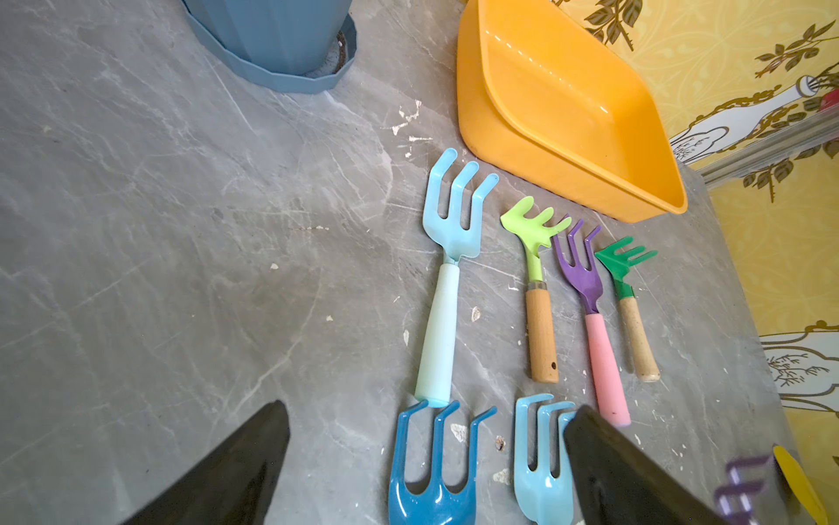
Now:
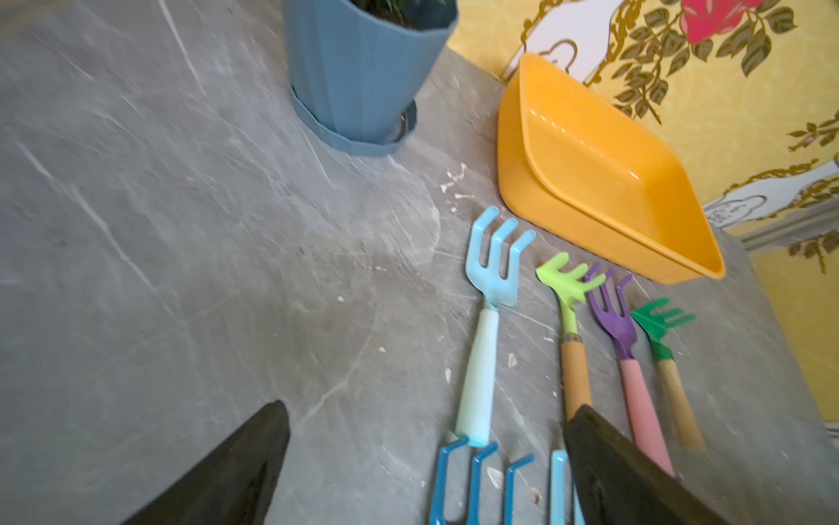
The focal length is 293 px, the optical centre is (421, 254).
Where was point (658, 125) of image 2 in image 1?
[630, 51]
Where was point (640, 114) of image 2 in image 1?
[612, 39]
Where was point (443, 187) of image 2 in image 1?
[395, 128]
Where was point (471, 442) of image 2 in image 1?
[431, 404]
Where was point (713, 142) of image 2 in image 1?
[683, 69]
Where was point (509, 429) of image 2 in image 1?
[473, 384]
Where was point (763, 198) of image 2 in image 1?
[725, 129]
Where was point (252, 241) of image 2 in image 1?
[150, 205]
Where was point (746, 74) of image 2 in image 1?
out of view
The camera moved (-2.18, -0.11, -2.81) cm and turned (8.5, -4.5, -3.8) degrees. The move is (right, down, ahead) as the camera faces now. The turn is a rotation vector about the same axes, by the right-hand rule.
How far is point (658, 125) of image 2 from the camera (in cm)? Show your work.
In image 1: (630, 51)
Lens distortion: small, but non-square pixels can throw off triangulation
Depth ≈ 54.4 cm
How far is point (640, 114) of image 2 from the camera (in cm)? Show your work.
In image 1: (612, 39)
Lens distortion: small, but non-square pixels can throw off triangulation
Depth ≈ 53.6 cm
